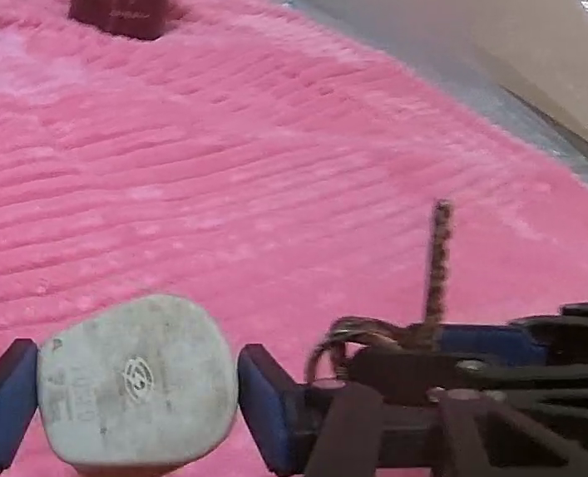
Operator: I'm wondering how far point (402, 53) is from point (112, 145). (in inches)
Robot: Roughly 29.1 in.
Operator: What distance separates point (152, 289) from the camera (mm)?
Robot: Roughly 322 mm.
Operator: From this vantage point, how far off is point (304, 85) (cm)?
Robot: Roughly 65.8 cm.
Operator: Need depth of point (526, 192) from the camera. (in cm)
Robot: Roughly 63.3 cm.
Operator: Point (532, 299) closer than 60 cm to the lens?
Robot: Yes.
